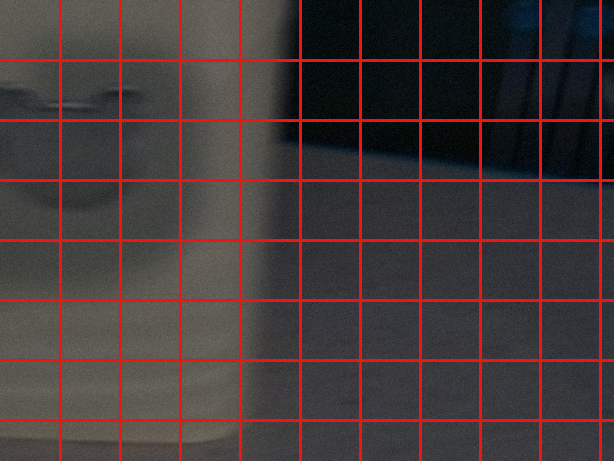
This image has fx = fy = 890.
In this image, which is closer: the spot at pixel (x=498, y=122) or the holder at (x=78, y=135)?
the holder at (x=78, y=135)
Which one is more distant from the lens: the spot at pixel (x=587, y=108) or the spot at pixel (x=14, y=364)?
the spot at pixel (x=587, y=108)
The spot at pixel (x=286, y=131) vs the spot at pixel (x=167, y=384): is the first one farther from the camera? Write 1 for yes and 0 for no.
1
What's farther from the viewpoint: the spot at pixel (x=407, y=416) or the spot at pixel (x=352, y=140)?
the spot at pixel (x=352, y=140)
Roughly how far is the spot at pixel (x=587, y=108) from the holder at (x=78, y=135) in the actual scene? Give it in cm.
39cm
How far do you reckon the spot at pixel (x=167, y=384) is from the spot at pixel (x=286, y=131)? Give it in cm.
33cm
